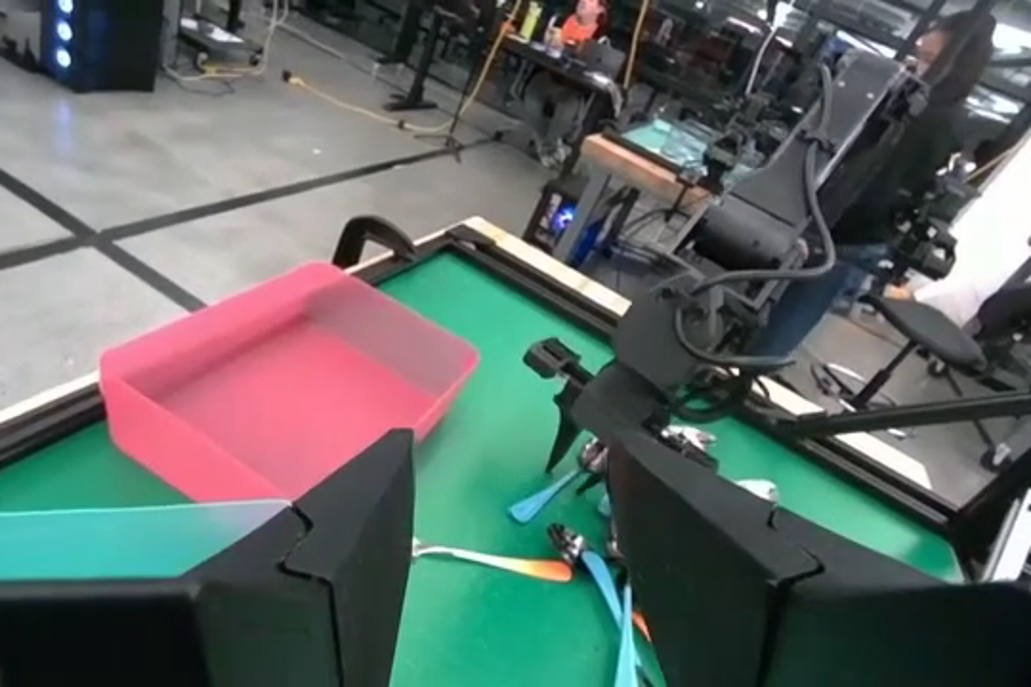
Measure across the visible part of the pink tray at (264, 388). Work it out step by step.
True span: about 26.8 cm
Opposite edges: (130, 455), (431, 325)
Span in pixels = sqrt((431 - 130)^2 + (455 - 325)^2) = 328 px
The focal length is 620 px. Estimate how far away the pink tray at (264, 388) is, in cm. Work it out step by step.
Distance from the camera = focal length * true span / span in pixels = 620 * 26.8 / 328 = 50.7 cm
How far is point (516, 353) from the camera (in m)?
0.702
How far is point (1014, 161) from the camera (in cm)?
367.8
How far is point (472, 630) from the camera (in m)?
0.402
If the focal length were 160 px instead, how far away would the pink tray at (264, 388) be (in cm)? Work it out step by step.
Distance from the camera = focal length * true span / span in pixels = 160 * 26.8 / 328 = 13.1 cm
